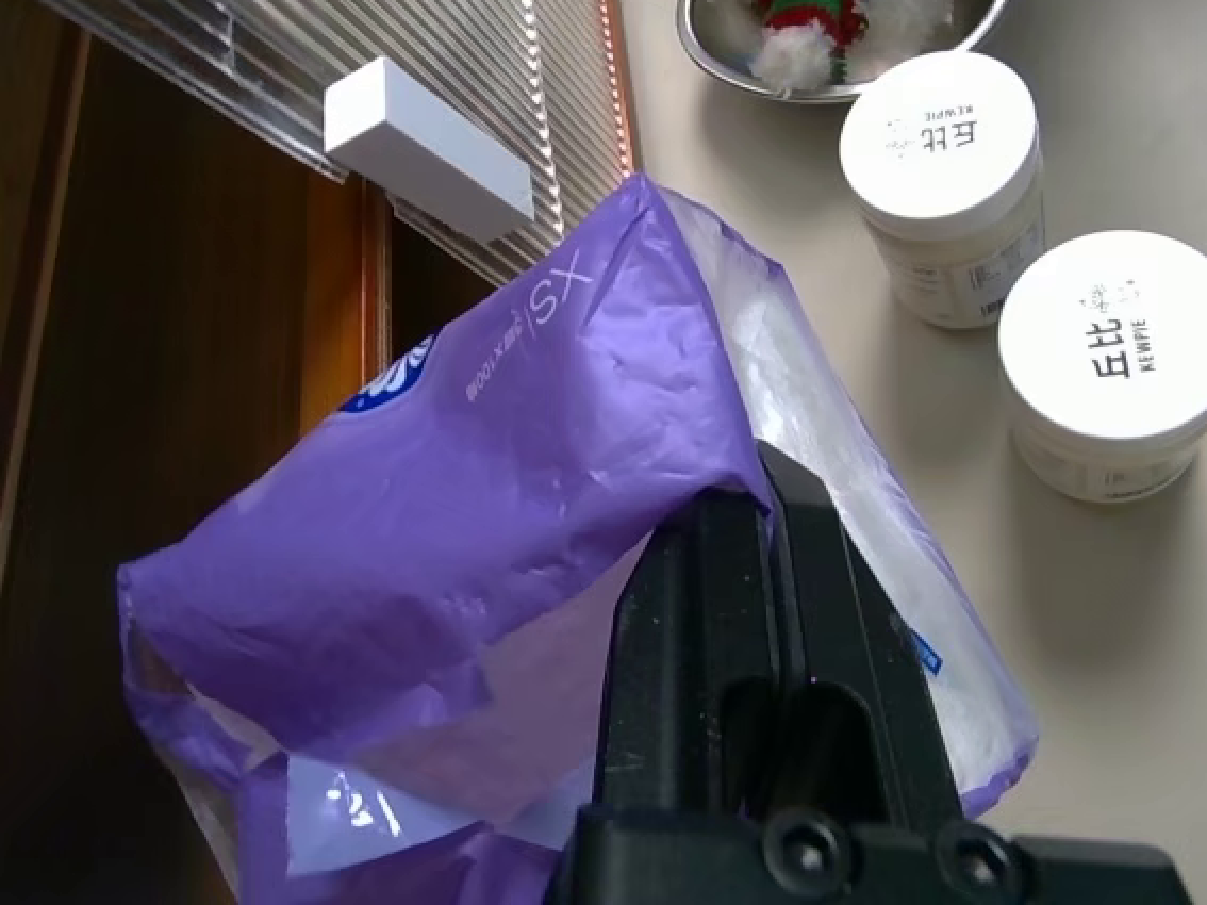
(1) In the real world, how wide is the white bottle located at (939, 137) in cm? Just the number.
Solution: 5.3
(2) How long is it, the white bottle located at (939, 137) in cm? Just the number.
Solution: 9.0
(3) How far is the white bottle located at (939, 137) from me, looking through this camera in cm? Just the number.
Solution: 24.1
